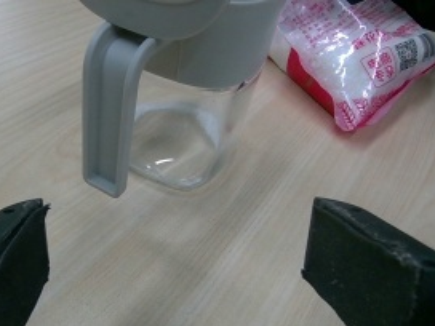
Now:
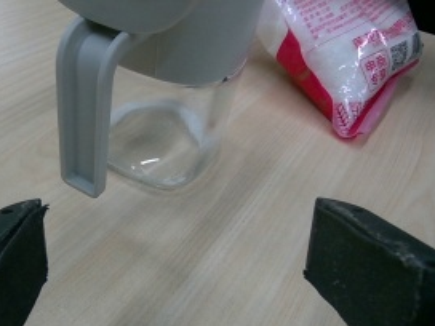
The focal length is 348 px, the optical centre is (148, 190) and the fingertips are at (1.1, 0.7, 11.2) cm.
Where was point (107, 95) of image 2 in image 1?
[133, 98]
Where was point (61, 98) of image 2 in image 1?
[86, 101]
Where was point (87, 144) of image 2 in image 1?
[110, 146]
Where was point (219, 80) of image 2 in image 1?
[237, 85]
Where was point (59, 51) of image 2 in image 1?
[87, 56]
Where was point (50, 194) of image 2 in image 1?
[70, 193]
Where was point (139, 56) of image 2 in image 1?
[162, 60]
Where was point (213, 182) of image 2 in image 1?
[229, 183]
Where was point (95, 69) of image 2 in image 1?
[122, 73]
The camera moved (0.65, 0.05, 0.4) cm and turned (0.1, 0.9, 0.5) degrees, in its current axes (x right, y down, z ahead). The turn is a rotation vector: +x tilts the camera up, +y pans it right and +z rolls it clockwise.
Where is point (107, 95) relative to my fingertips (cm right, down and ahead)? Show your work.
Match in image 1: (133, 98)
Lens distortion: small
With the camera's turn undone = (133, 98) rotated by (-0.1, -0.9, -0.5) degrees = (127, 99)
Disparity in x = 127 − 107 = 20 px
Pixels from centre = 127 − 148 = -21 px
Depth = (focal length × move right − pixels from centre × move ahead) ÷ disparity = (348 × 0.65 − (-21) × 0.4) ÷ 20 = (226.2 − (-8.4)) ÷ 20 = 234.6 ÷ 20 = 11.7 cm
Right of the camera = (x − centre x) × depth ÷ focal length = (107 − 148) × 11.7 ÷ 348 = -1.4 cm
Down from the camera = (y − centre y) × depth ÷ focal length = (95 − 190) × 11.7 ÷ 348 = -3.2 cm
Offset = (right, down, depth) − fingertips = (-1.4, -3.2, 11.7) − (1.1, 0.7, 11.2) = (-2.5, -3.9, 0.5) cm
Would the fingertips close on that exact spot? no
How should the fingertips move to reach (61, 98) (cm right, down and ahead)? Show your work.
Match in image 1: (86, 101)
Lens distortion: small
With the camera's turn undone = (86, 101) rotated by (-0.1, -0.9, -0.5) degrees = (80, 102)
Disparity in x = 80 − 61 = 19 px
Pixels from centre = 80 − 148 = -68 px
Depth = (focal length × move right − pixels from centre × move ahead) ÷ disparity = (348 × 0.65 − (-68) × 0.4) ÷ 19 = (226.2 − (-27.2)) ÷ 19 = 253.4 ÷ 19 = 13.3 cm
Right of the camera = (x − centre x) × depth ÷ focal length = (61 − 148) × 13.3 ÷ 348 = -3.3 cm
Down from the camera = (y − centre y) × depth ÷ focal length = (98 − 190) × 13.3 ÷ 348 = -3.5 cm
Offset = (right, down, depth) − fingertips = (-3.3, -3.5, 13.3) − (1.1, 0.7, 11.2) = (-4.4, -4.2, 2.1) cm
Would the fingertips close on that exact spot? no
